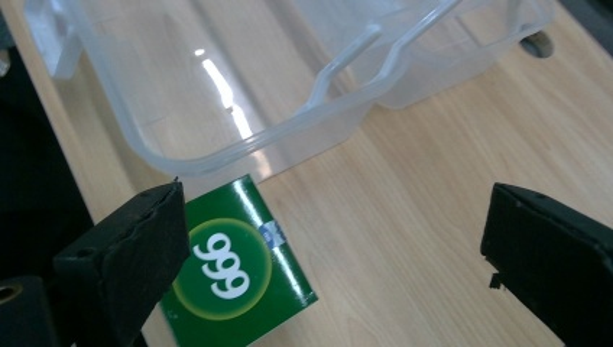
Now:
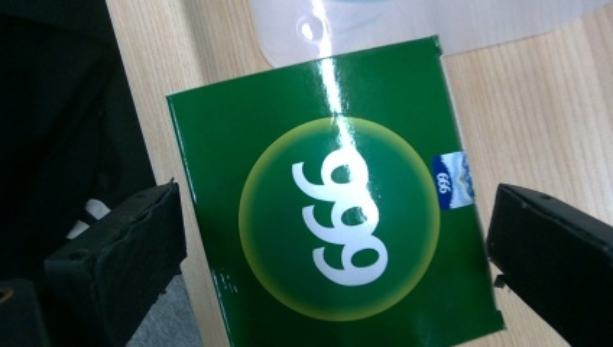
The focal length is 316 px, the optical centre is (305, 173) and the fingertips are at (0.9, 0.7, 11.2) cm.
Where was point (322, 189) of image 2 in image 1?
[209, 254]
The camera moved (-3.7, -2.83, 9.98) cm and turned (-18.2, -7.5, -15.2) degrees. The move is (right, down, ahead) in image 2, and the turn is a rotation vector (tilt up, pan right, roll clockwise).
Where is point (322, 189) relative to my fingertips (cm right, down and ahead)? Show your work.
Same point in image 1: (209, 254)
Lens distortion: small
Without the rotation = (209, 254) rotated by (18.2, 7.5, 15.2) degrees = (250, 131)
Disparity in x = 250 - 322 = -72 px
Pixels from centre = 250 - 305 = -55 px
Depth = (focal length · move right - pixels from centre · move ahead) / disparity = (316 · (-3.7) - (-55) · 9.98) / (-72) = (-1169.2 - (-548.9)) / (-72) = -620.3 / (-72) = 8.6 cm
Right of the camera = (x - centre x) · depth / focal length = (322 - 305) · 8.6 / 316 = 0.5 cm
Down from the camera = (y - centre y) · depth / focal length = (189 - 173) · 8.6 / 316 = 0.4 cm
From the fingertips = (right, down, depth) - fingertips = (0.5, 0.4, 8.6) - (0.9, 0.7, 11.2) = (-0.4, -0.3, -2.6) cm
Between the fingers? maybe
